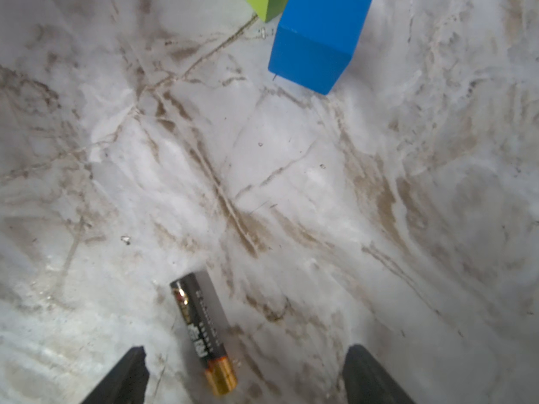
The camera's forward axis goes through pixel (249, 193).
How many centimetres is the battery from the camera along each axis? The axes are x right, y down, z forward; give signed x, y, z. (-1.6, 4.9, 11.0)
